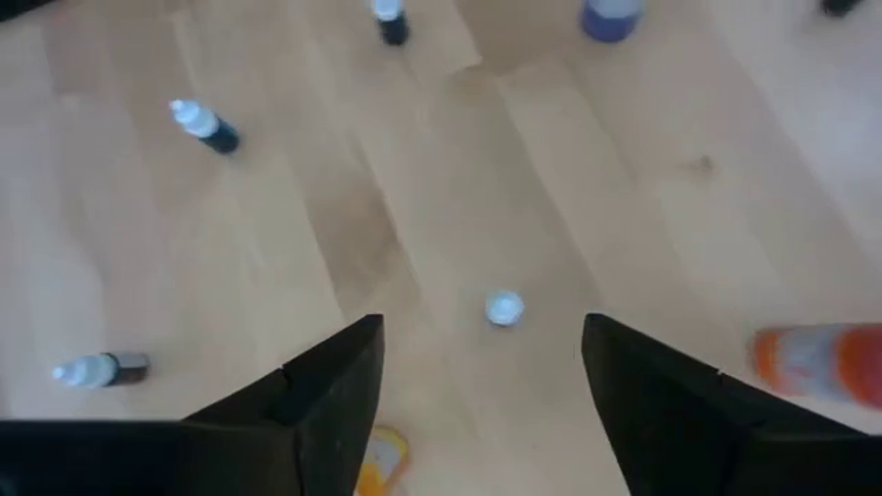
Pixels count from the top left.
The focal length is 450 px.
> move needed by the fingertips to reach the small bottle at (200, 123), gripper frame
(1) left by 158 mm, down by 37 mm, forward by 179 mm
(2) right by 158 mm, up by 37 mm, forward by 179 mm
(3) left by 158 mm, up by 37 mm, forward by 179 mm
(4) right by 158 mm, down by 37 mm, forward by 179 mm
3
